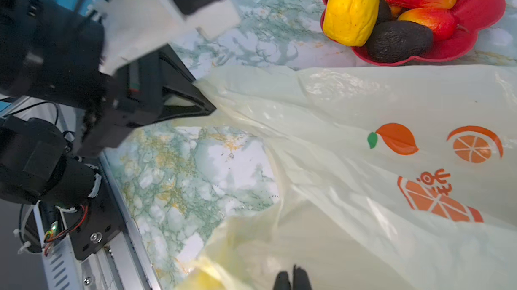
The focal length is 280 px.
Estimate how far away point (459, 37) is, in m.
0.388
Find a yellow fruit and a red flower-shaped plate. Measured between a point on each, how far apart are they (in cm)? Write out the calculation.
Yellow fruit: pixel (351, 15), depth ≈ 35.8 cm
Red flower-shaped plate: pixel (480, 4), depth ≈ 40.2 cm
Difference in the image plane ≈ 19.5 cm
Depth difference = 40.2 - 35.8 = 4.4 cm
Distance = √(difference in the image plane² + depth difference²) = √(19.5² + 4.4²) = 20.0 cm
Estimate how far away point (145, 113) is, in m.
0.184
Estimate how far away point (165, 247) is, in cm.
37.1
